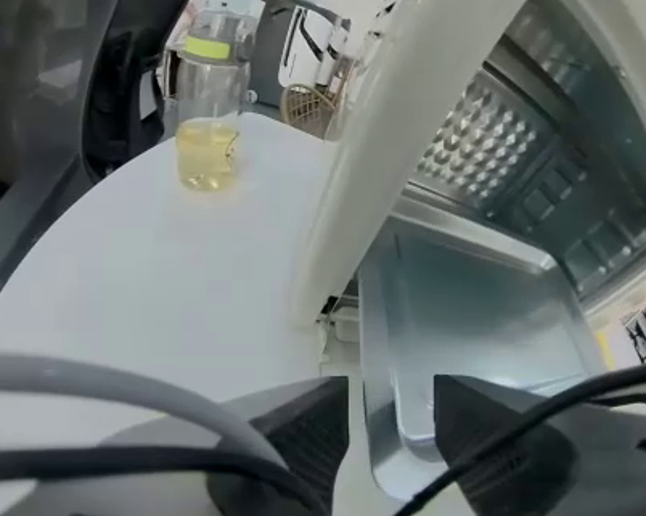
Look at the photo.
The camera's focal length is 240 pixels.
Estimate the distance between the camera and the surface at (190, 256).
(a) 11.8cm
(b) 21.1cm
b
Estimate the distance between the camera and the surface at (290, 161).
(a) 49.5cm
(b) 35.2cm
b
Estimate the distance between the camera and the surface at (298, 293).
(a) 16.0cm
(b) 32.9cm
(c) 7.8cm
a
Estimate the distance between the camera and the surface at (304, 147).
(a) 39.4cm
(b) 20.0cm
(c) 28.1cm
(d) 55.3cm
a
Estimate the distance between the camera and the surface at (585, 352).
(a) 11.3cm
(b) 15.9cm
a
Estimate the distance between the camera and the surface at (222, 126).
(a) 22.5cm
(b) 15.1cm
a
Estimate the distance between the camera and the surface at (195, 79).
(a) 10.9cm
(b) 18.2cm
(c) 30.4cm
b
